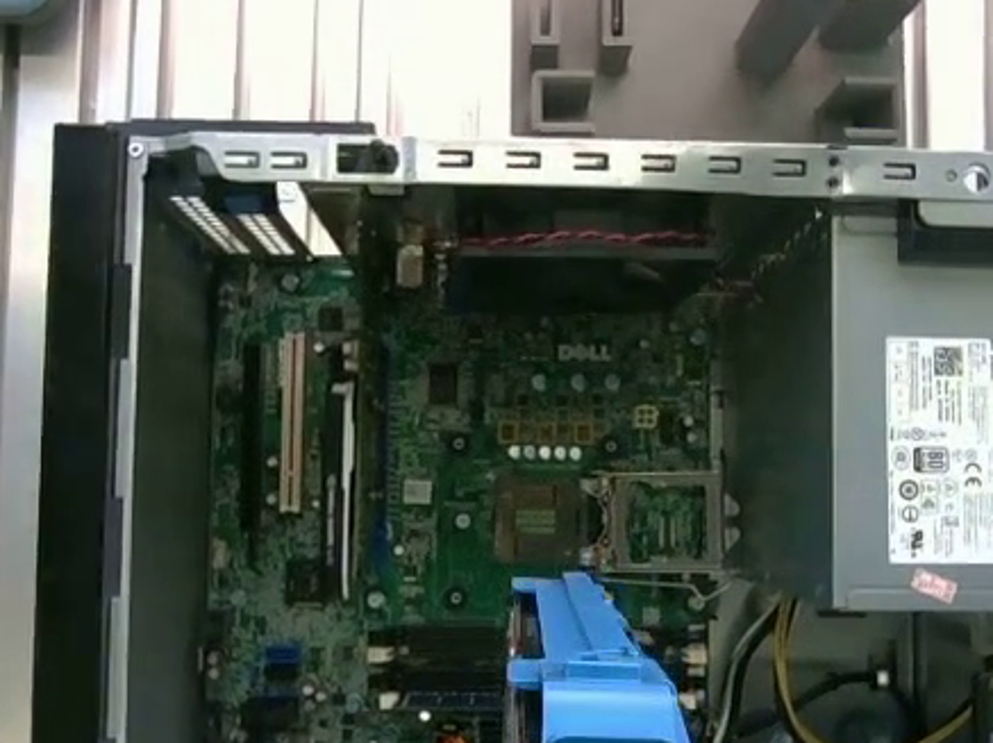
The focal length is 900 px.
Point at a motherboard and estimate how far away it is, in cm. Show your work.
Position in the image: (419, 448)
Endpoints: (212, 496), (723, 513)
Apparent span = sqrt((723 - 212)**2 + (513 - 496)**2) = 511 px
True span ~ 24.6 cm
Distance from the camera = focal length * true span / apparent span = 900 * 24.6 / 511 = 43.3 cm
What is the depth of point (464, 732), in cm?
42.2
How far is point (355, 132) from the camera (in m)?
0.319
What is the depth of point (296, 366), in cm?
42.9
